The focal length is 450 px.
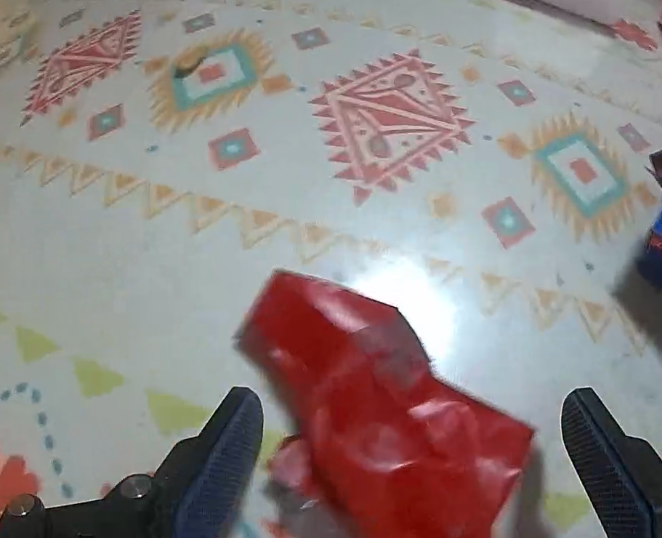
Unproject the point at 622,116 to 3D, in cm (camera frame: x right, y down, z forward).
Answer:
(16.5, -9.1, 20.8)

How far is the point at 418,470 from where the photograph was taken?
99 millimetres

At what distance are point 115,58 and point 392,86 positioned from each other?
159 mm

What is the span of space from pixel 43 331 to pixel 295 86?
15.2 centimetres

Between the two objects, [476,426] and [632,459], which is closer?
[632,459]

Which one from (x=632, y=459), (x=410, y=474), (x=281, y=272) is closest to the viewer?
(x=632, y=459)

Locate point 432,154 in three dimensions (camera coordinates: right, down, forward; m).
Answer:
(0.042, -0.049, 0.181)

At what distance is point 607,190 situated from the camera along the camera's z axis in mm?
177

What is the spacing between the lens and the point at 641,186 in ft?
0.593

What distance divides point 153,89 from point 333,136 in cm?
9.9

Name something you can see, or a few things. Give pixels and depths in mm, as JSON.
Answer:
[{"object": "crumpled red wrapper", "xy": [386, 430], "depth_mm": 106}, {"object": "patterned tablecloth", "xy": [270, 195], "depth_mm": 167}]

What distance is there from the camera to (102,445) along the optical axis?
0.120m

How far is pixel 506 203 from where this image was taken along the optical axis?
0.170 m

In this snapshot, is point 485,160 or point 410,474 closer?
point 410,474

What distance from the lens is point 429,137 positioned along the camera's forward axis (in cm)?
18.6

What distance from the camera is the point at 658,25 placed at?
0.977 ft

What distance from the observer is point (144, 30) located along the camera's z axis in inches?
9.05

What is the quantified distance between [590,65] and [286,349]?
0.857ft
